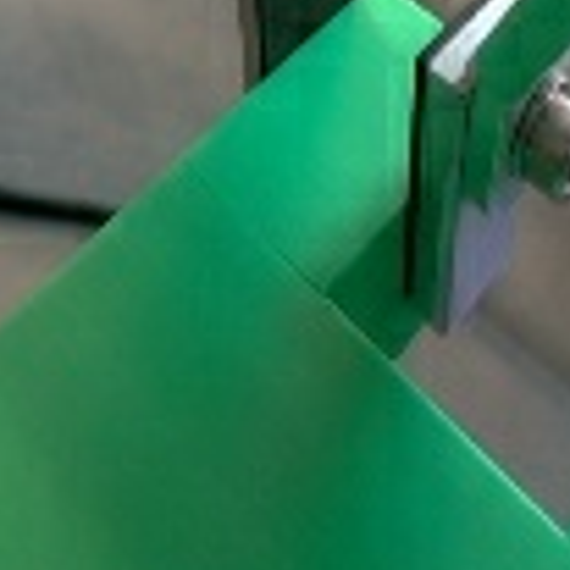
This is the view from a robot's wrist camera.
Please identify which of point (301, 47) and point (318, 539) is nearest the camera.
point (318, 539)
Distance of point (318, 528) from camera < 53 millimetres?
nope
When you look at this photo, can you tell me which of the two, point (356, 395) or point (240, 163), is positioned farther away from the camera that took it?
point (240, 163)
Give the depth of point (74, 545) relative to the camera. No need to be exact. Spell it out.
one hundred four millimetres
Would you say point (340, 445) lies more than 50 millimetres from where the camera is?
yep
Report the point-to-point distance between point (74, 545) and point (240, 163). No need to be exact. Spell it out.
fifty-one millimetres
